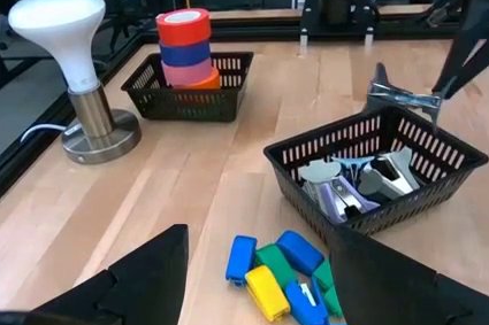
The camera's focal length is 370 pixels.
Between the tape and the lamp, which has the smaller pixel column number, counting from the image's left edge: the lamp or the tape? the lamp
Suppose another picture is butted against this photo's right edge. Is the lamp nearer that shared border than the opposite edge? no
Mirror this picture across its vertical midline: is the black basket located at 387,130 now right or left of centre? left
